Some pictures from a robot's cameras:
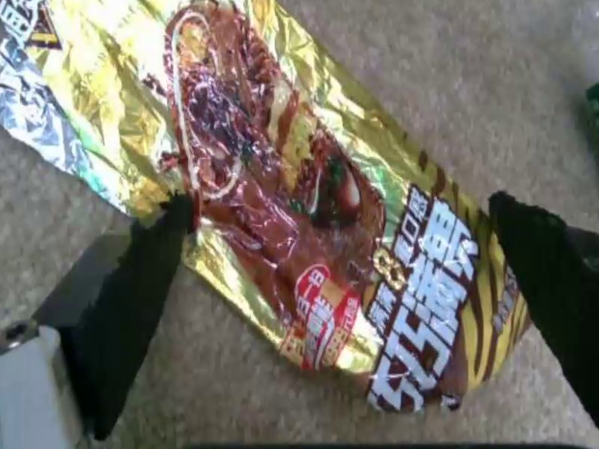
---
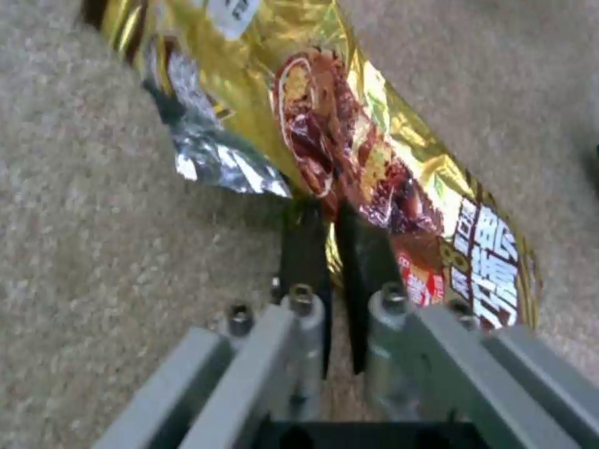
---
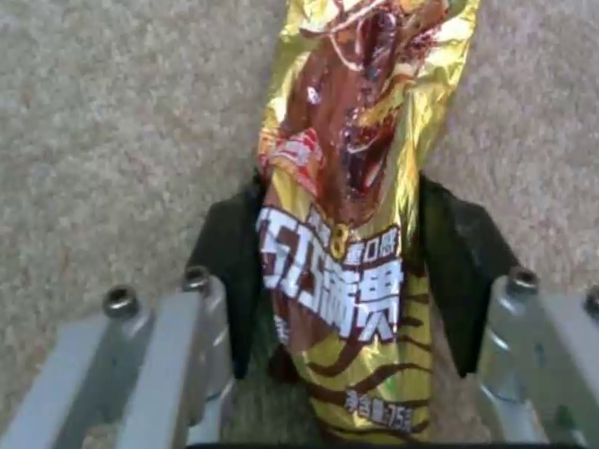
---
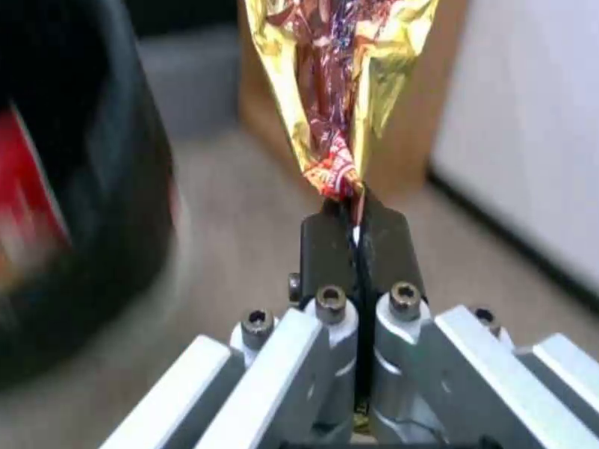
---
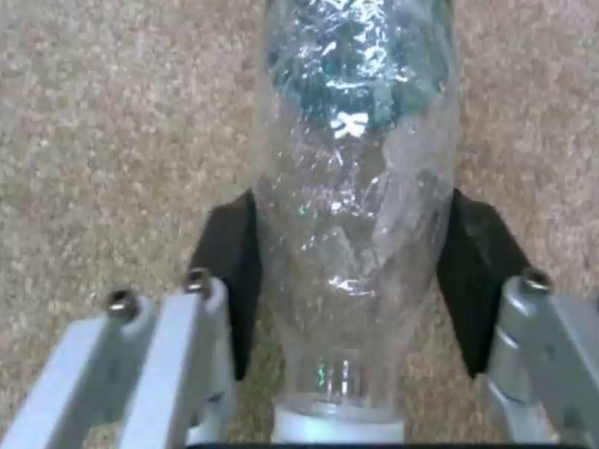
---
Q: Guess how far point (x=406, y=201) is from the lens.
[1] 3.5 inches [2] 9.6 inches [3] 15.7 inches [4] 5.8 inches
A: [1]
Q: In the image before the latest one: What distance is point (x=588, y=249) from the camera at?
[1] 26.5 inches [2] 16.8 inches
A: [1]
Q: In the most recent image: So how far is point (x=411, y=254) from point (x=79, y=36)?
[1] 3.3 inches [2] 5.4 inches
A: [2]
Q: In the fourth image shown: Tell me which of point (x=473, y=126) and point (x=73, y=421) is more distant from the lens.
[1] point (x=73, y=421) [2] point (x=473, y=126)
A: [2]
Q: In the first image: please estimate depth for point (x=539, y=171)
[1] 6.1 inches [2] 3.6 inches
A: [1]
